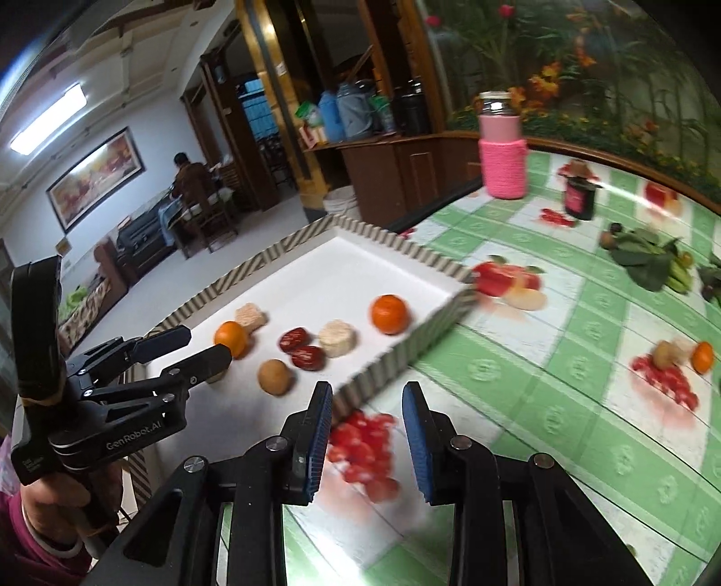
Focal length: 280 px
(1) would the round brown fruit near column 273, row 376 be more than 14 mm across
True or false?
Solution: true
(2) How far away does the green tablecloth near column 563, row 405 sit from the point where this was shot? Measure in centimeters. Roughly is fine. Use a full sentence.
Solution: Seen from the camera, the green tablecloth near column 563, row 405 lies at a depth of 15 cm.
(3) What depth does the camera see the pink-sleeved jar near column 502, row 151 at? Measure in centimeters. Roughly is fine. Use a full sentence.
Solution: The camera sees the pink-sleeved jar near column 502, row 151 at a depth of 33 cm.
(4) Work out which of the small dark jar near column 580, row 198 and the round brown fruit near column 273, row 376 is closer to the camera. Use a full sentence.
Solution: Of the small dark jar near column 580, row 198 and the round brown fruit near column 273, row 376, nearest the camera position is the round brown fruit.
